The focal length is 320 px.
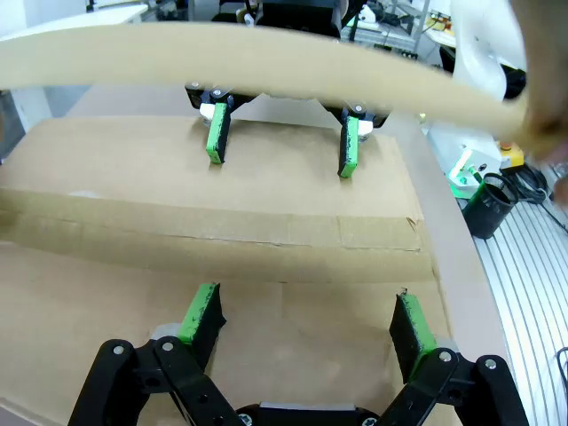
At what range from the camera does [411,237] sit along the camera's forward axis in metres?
0.193

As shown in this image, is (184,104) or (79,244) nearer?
(79,244)

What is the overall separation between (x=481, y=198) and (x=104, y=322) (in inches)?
22.31

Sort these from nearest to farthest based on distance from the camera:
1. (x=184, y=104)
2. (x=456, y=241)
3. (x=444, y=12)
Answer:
(x=456, y=241), (x=184, y=104), (x=444, y=12)

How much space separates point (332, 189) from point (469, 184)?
1.631ft

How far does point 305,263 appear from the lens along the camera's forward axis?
0.576 ft

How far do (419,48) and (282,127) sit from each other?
1581 mm

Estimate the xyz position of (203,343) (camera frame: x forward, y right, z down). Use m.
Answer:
(0.115, -0.031, 0.048)

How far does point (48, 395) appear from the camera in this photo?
0.344 feet

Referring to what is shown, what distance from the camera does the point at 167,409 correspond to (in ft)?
0.367

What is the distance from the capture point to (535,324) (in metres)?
0.408

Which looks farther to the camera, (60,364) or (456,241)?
(456,241)

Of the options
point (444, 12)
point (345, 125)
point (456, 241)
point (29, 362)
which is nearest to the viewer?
point (29, 362)

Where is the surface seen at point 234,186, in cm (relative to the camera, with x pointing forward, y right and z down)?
(21.0, -3.3, -2.1)

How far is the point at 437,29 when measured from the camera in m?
1.374

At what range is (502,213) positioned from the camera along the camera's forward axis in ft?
1.583

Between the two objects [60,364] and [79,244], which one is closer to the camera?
[60,364]

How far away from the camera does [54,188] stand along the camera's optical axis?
7.65 inches

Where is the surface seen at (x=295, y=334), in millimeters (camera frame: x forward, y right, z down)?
(149, 5, 56)

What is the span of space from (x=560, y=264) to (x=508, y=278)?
0.619ft

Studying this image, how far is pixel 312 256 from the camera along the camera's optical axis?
0.589 feet

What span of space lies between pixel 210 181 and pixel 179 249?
5.7 cm

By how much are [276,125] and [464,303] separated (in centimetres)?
24.9
